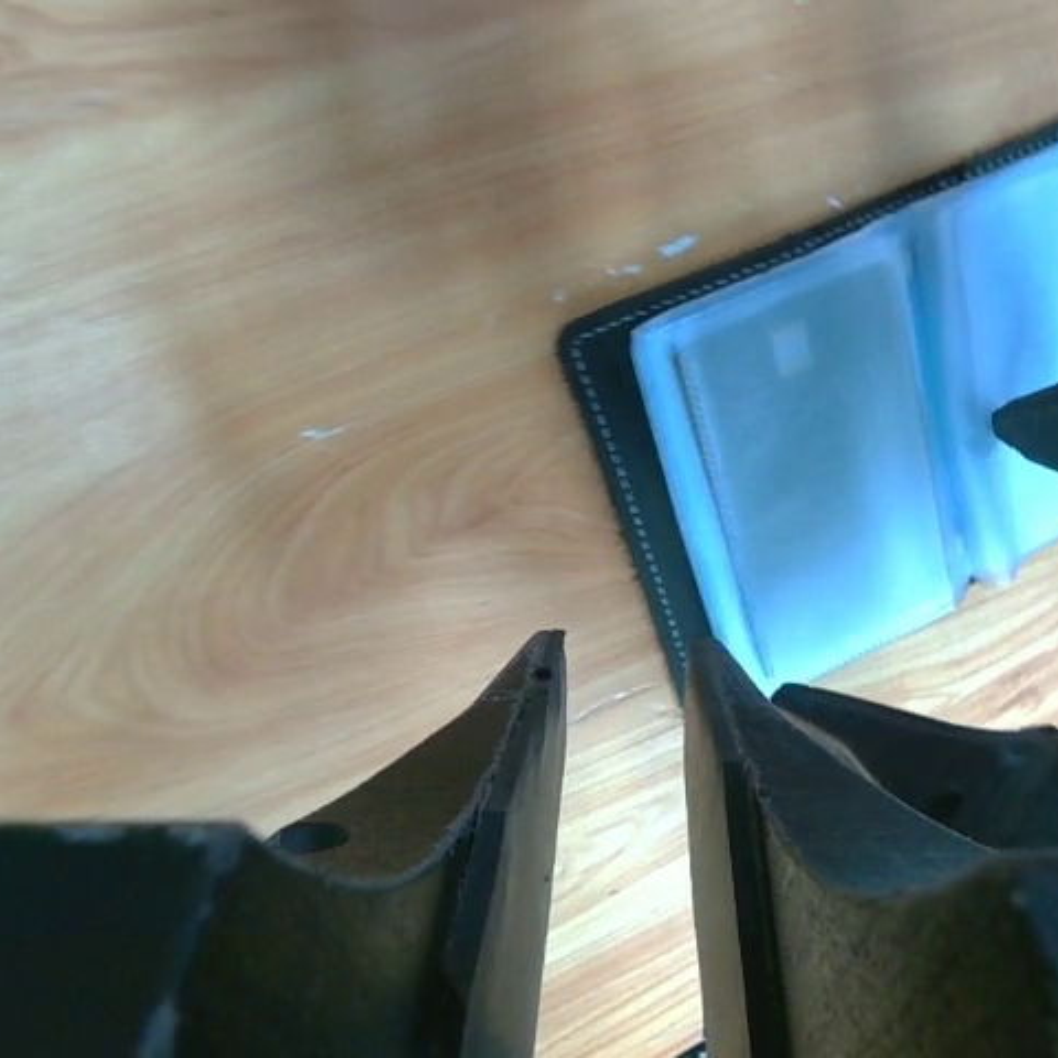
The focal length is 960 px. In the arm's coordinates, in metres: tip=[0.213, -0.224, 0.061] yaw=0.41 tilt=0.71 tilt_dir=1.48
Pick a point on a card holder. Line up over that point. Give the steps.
Card holder: at (792, 384)
Spot straight below the gripper: (520, 550)
Offset right in the image ≈ 0.058 m
Offset up in the image ≈ 0.034 m
Image right, in the arm's axes = (cos(yaw), sin(yaw)) = (cos(0.41), sin(0.41)) = (0.917, 0.399)
Image up, in the arm's axes = (-sin(yaw), cos(yaw)) = (-0.399, 0.917)
Move = offset right × image right + offset up × image up = 0.058 × (0.917, 0.399) + 0.034 × (-0.399, 0.917) = (0.040, 0.054) m
Goal = tip + move = (0.213, -0.224) + (0.040, 0.054) = (0.253, -0.170) m
Length of the move = √(0.040² + 0.054²) = 0.067 m
Already lined up (within 0.02 m)? 0.067 ≥ 0.02, so no
